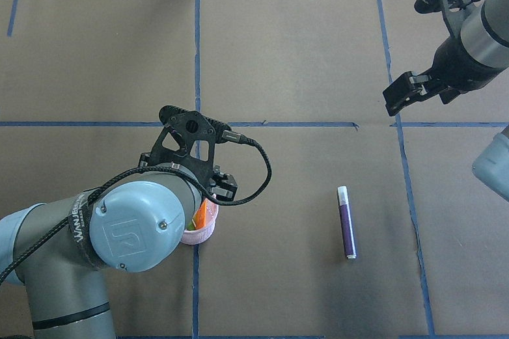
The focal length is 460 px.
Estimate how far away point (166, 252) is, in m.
0.40
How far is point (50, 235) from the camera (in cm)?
42.6
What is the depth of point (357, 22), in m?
0.99
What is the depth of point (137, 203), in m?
0.38
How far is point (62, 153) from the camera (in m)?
0.87
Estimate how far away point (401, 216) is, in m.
0.83
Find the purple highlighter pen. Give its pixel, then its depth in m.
(343, 198), 0.837 m
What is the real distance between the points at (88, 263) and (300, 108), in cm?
60.5
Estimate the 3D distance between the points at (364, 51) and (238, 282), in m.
0.56
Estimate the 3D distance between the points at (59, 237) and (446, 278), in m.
0.68
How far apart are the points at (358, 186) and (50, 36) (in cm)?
70.4
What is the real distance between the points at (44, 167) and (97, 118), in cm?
13.9
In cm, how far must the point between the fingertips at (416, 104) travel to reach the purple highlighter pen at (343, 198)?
21.3
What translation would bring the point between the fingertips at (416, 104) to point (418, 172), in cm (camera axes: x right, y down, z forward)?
7.5, 10.3, 15.6
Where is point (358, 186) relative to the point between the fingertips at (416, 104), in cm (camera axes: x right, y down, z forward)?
-3.9, 13.0, 15.0
